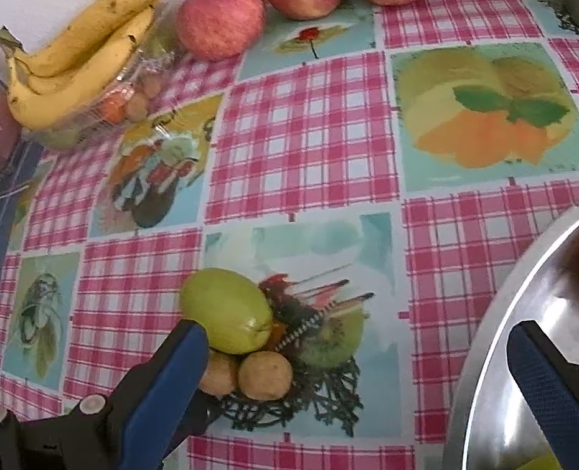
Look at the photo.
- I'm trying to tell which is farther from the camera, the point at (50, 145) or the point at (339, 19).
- the point at (50, 145)
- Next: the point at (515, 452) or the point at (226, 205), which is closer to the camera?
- the point at (515, 452)
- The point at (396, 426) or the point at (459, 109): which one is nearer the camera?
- the point at (396, 426)
